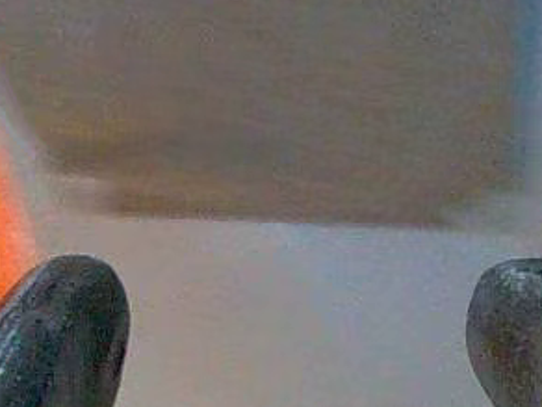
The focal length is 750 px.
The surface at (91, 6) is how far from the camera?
420 mm.

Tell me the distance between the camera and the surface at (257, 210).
450 mm.

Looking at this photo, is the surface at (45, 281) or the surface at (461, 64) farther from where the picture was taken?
The surface at (461, 64).

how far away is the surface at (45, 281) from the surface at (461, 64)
312 mm.

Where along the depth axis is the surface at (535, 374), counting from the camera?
88 mm.

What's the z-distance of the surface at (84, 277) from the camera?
90 mm.

